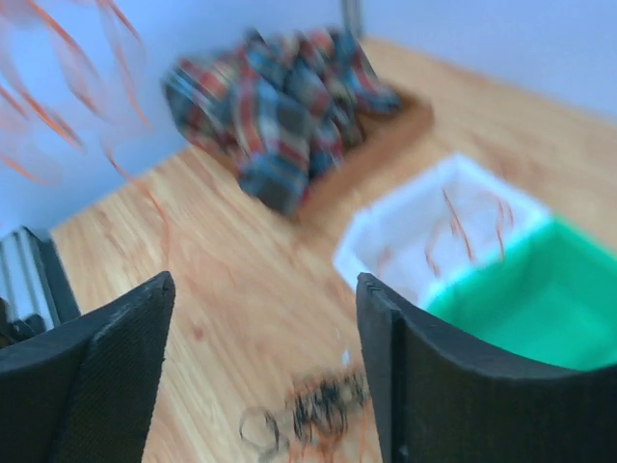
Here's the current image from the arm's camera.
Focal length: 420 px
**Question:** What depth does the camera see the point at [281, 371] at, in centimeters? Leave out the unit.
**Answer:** 43.4

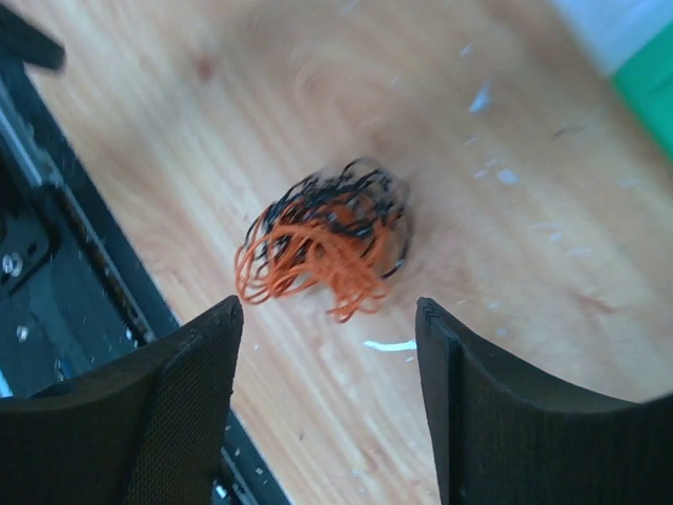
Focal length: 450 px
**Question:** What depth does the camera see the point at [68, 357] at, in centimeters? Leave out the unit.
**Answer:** 32.7

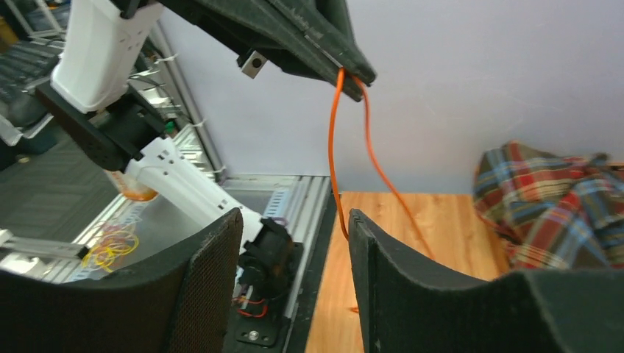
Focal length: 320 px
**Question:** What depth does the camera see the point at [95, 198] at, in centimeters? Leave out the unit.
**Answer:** 223.6

